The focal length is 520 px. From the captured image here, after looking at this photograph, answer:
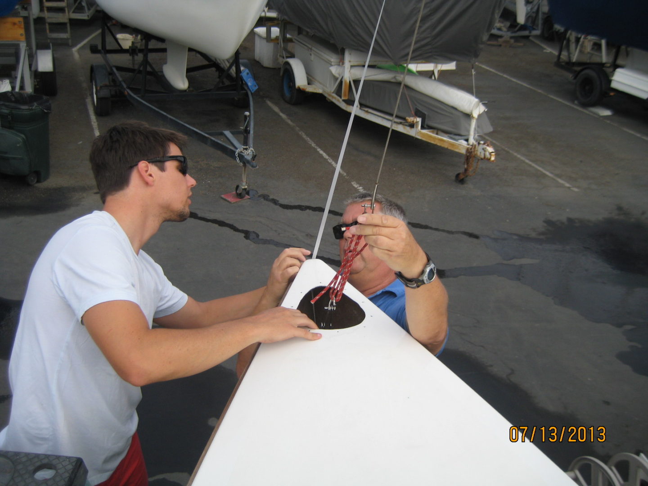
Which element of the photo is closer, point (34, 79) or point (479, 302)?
point (479, 302)

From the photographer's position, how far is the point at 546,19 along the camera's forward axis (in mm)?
16969

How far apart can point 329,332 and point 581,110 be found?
1037 cm

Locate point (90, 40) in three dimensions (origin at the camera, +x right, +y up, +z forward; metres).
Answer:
(-5.56, 4.83, 12.48)

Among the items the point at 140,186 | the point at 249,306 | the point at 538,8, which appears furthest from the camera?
the point at 538,8

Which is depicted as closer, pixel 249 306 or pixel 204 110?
pixel 249 306

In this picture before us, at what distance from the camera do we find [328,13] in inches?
294

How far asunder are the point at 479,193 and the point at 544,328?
9.37 ft

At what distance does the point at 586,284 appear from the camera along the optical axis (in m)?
4.90

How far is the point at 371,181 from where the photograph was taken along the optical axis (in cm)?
674

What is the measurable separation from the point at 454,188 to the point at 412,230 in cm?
152

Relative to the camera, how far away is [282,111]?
29.8ft

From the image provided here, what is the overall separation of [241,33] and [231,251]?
3.42 m

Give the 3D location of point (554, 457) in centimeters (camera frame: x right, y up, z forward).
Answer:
(134, -124, 303)

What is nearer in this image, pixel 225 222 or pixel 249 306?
pixel 249 306

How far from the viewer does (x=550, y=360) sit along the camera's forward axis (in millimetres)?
3814

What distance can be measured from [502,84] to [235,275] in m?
9.62

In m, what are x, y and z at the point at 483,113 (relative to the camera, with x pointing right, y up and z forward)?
(2.20, 1.79, 7.20)

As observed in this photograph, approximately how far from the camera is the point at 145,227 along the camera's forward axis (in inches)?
72.6

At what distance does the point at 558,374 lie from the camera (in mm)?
3680

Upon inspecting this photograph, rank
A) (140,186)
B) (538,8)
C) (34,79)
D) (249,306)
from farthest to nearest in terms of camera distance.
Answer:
(538,8) → (34,79) → (249,306) → (140,186)

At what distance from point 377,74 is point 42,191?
15.5 ft

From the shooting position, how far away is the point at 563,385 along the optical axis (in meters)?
3.57
